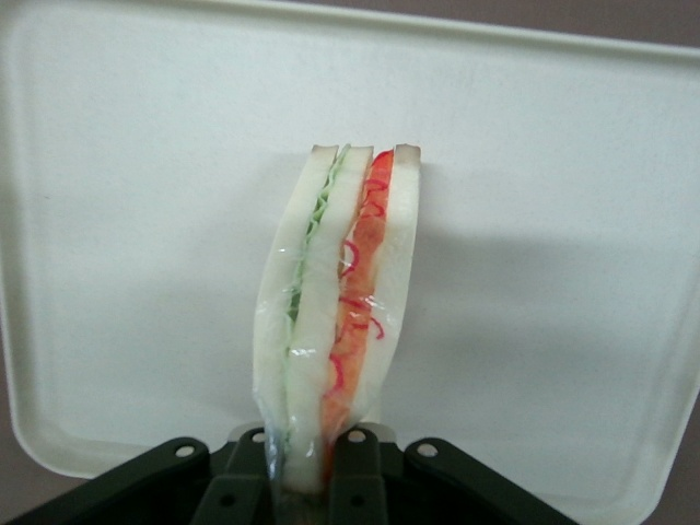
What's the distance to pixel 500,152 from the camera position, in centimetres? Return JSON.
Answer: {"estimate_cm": 21.2}
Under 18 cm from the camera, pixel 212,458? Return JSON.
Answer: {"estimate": true}
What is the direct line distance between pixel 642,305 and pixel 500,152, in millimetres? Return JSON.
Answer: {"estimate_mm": 116}
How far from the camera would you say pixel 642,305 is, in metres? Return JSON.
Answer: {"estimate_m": 0.229}
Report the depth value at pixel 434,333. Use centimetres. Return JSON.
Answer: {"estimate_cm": 23.7}
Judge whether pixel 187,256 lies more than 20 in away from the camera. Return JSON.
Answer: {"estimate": false}
